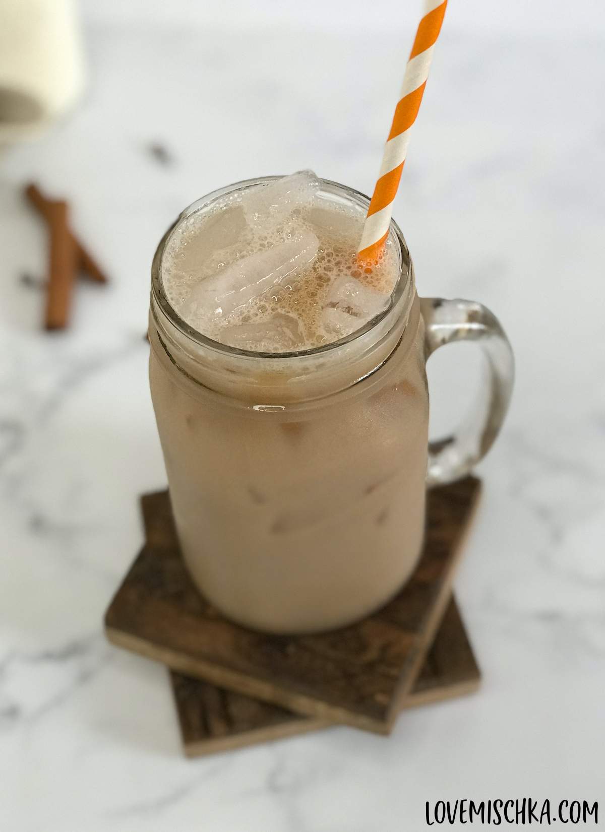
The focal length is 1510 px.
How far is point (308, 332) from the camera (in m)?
0.418
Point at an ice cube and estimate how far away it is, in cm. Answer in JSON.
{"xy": [250, 277], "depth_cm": 42.5}
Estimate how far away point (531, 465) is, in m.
0.554
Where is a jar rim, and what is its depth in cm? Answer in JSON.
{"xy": [311, 351], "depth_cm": 40.2}
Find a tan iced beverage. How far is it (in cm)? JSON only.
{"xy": [290, 402], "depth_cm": 41.4}
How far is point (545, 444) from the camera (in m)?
0.561
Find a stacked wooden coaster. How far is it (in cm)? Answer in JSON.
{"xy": [298, 666], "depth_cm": 47.6}
